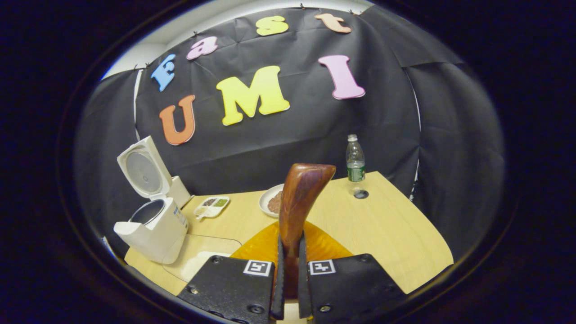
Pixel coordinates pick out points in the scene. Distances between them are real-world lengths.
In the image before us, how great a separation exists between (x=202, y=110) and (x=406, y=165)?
4.158ft

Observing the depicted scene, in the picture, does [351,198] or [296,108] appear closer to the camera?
[351,198]

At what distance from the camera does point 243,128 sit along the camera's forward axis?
2.171ft

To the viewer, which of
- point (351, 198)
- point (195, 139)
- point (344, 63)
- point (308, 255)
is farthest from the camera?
point (195, 139)

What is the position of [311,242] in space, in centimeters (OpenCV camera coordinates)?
(1.7, 6.9, 9.7)

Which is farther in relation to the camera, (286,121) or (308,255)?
(286,121)

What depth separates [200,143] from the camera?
0.675 m

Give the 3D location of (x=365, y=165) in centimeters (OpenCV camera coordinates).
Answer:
(41.4, 0.5, 70.5)

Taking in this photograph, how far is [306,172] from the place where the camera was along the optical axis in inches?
3.25

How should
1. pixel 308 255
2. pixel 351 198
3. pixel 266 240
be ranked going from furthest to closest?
pixel 351 198 > pixel 266 240 > pixel 308 255

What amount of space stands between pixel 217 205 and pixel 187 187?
1.314 feet

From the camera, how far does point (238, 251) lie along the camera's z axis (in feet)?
0.270

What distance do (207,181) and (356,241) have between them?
805 mm

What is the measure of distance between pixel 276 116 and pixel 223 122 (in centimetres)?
27.7

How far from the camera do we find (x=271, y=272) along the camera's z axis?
57mm

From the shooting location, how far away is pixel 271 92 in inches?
24.04

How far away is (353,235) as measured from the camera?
29.4 cm

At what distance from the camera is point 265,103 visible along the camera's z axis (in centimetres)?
62.8

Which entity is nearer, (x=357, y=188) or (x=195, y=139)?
(x=357, y=188)

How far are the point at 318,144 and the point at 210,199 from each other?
0.618 metres

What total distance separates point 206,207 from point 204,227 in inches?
5.91

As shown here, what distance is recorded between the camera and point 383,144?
2.163 ft

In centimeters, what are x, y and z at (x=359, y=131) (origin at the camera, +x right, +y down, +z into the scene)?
(35.5, -19.1, 64.6)
